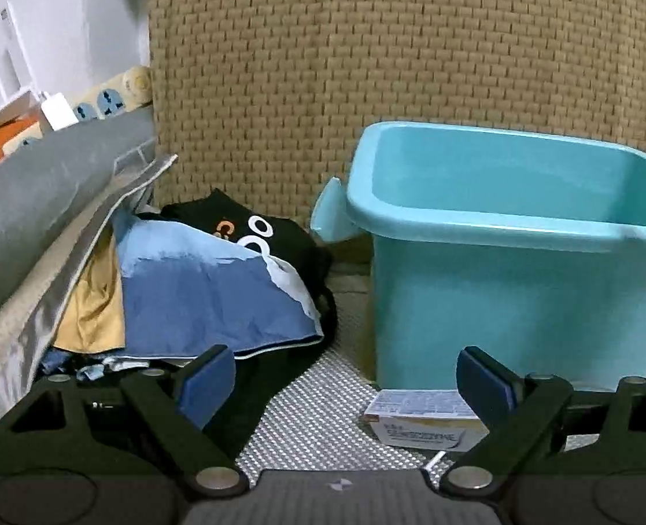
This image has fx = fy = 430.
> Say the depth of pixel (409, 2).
Roughly 0.372 metres
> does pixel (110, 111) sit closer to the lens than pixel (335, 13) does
No
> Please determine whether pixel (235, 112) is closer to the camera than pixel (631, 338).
No
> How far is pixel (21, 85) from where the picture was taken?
Roughly 0.439 metres
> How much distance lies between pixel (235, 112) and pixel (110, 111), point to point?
Roughly 0.179 metres
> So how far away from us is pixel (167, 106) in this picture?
Roughly 0.442 metres
